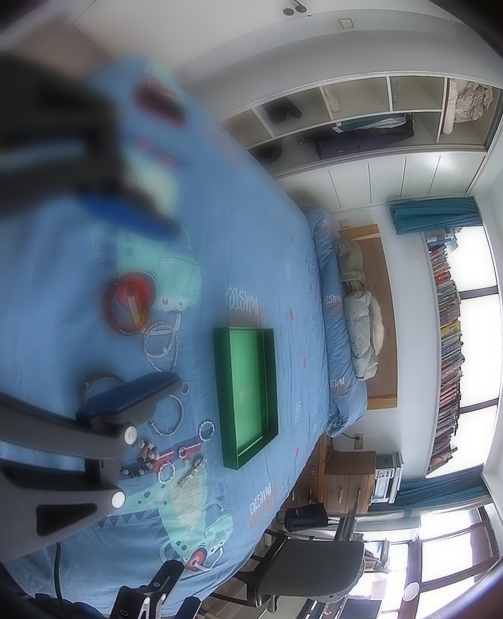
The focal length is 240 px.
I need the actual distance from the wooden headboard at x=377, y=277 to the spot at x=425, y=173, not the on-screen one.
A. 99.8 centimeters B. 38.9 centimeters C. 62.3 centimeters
A
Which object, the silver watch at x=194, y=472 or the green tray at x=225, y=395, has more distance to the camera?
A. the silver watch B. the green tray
B
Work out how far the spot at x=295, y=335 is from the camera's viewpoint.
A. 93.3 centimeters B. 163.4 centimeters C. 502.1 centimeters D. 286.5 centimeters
A
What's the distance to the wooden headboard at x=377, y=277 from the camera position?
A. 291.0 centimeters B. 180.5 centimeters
B
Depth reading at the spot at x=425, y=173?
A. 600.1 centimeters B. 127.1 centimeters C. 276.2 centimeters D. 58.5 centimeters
B
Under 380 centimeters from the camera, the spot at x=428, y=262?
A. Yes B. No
A
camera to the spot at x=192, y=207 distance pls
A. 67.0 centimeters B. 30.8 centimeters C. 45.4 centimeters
C
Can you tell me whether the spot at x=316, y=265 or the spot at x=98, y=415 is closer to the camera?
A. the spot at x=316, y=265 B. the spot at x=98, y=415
B
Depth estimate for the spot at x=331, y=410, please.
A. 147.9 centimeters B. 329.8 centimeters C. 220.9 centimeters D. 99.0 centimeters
A
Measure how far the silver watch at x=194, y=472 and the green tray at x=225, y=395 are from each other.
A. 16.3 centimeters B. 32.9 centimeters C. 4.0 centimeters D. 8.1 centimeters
A
